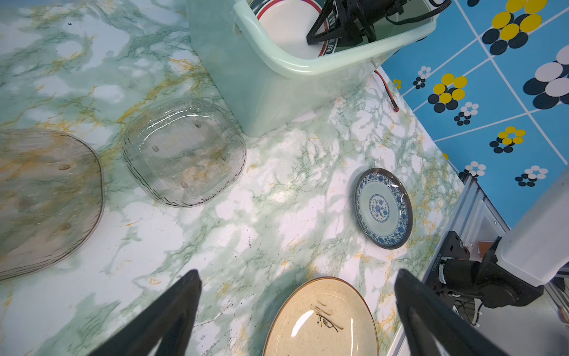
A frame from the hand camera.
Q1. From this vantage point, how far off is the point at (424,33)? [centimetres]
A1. ~30.3 centimetres.

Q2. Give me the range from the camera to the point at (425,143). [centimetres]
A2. ~56.6 centimetres.

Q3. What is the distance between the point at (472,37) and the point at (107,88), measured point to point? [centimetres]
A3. ~73.0 centimetres.

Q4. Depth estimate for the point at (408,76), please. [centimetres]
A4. ~59.2 centimetres.

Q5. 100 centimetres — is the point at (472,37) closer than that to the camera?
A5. Yes.

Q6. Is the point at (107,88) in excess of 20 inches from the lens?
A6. No.

